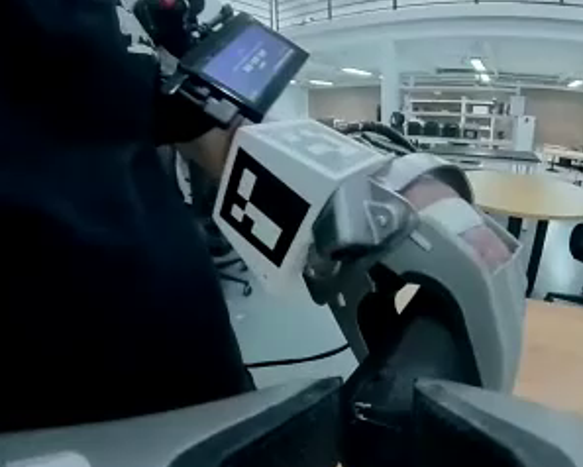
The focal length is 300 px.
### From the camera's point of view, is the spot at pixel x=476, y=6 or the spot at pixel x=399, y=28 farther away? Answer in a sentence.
The spot at pixel x=399, y=28 is farther.

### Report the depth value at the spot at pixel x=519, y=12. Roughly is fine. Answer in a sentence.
I'd say 8 feet.

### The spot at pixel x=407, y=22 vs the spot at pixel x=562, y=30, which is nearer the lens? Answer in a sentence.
It looks like the spot at pixel x=562, y=30 is nearer.

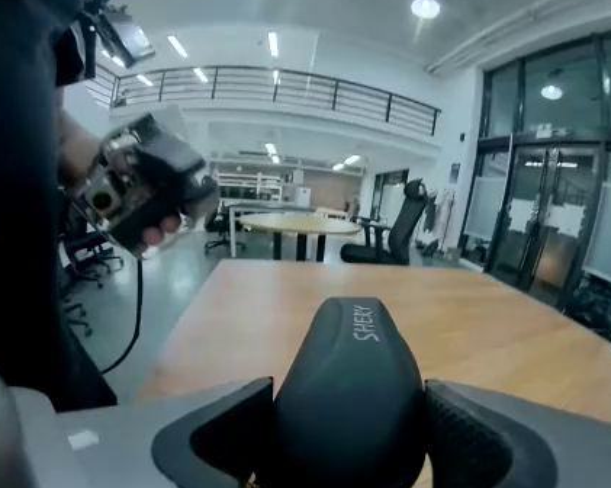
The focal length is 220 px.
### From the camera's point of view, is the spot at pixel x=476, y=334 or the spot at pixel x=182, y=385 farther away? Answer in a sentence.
The spot at pixel x=476, y=334 is farther.

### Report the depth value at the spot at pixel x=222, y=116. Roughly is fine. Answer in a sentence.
I'd say 13 feet.

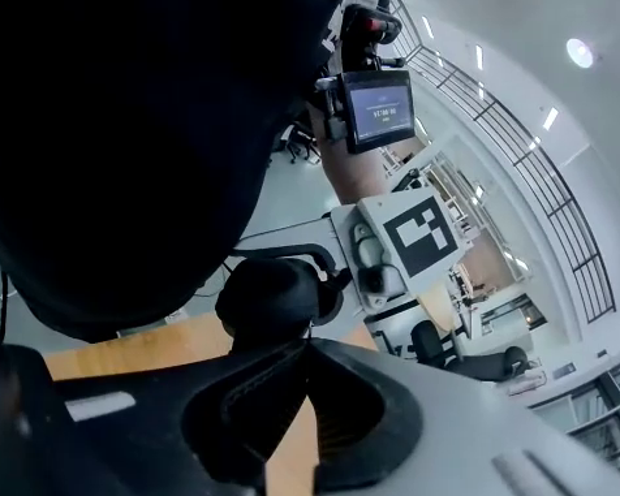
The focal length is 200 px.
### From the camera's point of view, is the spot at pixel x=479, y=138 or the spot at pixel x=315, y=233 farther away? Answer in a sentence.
The spot at pixel x=479, y=138 is farther.

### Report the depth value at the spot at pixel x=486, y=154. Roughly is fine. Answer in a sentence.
I'd say 9 feet.

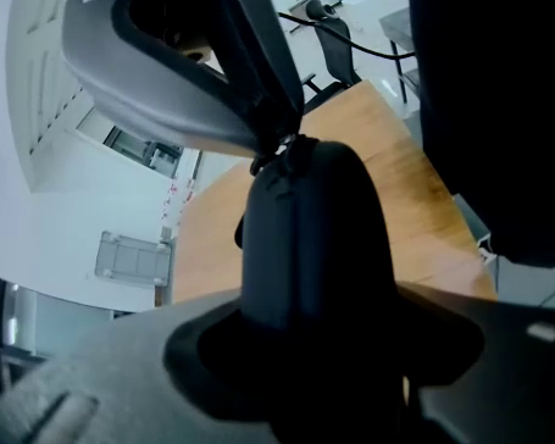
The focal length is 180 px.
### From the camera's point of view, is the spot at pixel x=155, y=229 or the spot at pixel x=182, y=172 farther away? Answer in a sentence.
The spot at pixel x=182, y=172 is farther.

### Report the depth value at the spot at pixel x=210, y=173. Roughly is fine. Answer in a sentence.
I'd say 11 feet.

